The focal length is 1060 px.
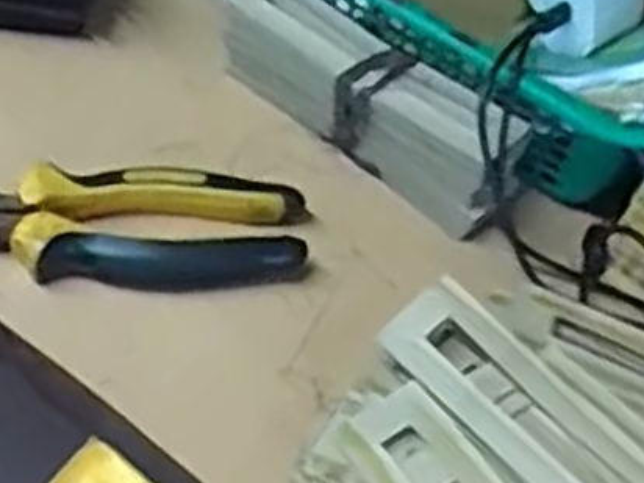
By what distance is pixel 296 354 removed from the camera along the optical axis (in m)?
0.472

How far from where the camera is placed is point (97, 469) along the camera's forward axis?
346 millimetres

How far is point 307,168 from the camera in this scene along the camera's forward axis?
550 mm

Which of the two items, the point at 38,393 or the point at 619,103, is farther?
the point at 619,103

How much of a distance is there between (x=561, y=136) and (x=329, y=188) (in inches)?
4.47

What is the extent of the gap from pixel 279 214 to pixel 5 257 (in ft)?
0.429

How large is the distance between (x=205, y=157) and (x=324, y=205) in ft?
0.216

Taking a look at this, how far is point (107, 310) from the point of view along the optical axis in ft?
1.483

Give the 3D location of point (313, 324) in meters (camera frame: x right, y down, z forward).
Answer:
(-0.004, 0.037, 0.484)

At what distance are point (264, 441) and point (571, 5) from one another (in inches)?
9.59

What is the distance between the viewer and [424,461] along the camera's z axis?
41.4 centimetres

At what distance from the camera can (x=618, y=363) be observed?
0.483 meters

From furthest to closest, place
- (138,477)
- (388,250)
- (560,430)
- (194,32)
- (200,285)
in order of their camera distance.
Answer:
1. (194,32)
2. (388,250)
3. (200,285)
4. (560,430)
5. (138,477)

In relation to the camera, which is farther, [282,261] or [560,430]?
[282,261]

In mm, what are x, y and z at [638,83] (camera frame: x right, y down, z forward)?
(136, -69, 487)

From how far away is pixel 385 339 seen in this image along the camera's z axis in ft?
1.430

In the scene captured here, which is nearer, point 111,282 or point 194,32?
point 111,282

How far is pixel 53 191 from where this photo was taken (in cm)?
48.0

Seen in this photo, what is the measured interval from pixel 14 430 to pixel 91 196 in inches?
6.05

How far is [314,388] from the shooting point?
46.5 centimetres

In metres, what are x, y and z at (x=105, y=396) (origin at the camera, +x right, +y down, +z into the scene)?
(-0.084, 0.060, 0.407)

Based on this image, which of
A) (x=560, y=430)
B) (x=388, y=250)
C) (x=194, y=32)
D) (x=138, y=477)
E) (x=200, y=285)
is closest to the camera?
(x=138, y=477)

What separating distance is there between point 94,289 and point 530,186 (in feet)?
0.759
